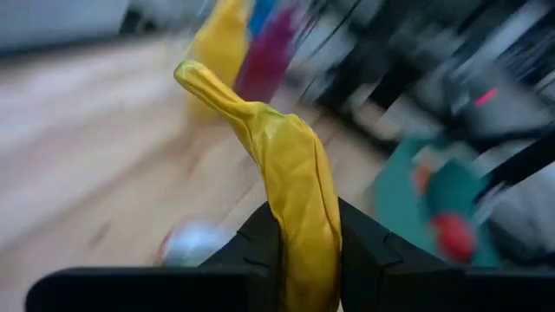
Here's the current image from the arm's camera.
> please estimate depth for the yellow banana at column 286, row 165
Give it in m.
0.082
> Looking at this photo, is the spot at column 242, row 184 farther from the camera than the spot at column 399, row 103? Return a boolean.
False
> For this image, determine the depth of the spot at column 215, row 23. Give it in m.
0.374
> The yellow banana at column 286, row 165 is how far from the spot at column 242, row 184 (m)?
0.339
> Please compute the straight-line distance between the spot at column 399, row 103 and the spot at column 323, row 75. Give it in m.
0.326
